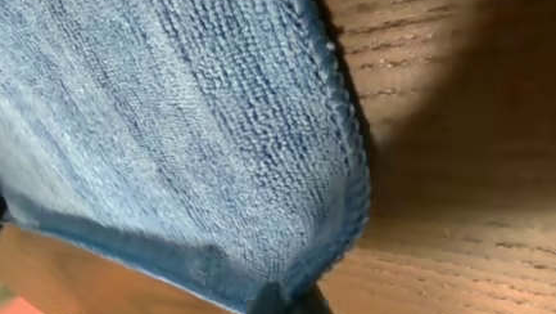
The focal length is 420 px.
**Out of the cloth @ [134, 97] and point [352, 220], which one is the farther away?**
The cloth @ [134, 97]

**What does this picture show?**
A light blue, textured cloth with a stitched edge lies on a brown wooden surface with visible grain, partly in shadow.

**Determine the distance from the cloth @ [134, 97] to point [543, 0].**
9.4 cm

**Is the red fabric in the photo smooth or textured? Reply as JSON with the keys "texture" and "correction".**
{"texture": "textured", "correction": "The fabric is blue, not red."}

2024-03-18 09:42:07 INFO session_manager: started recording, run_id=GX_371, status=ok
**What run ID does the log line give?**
The run ID is GX_371.

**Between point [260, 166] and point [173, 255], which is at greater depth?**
Point [173, 255]

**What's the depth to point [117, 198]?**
16.0 cm

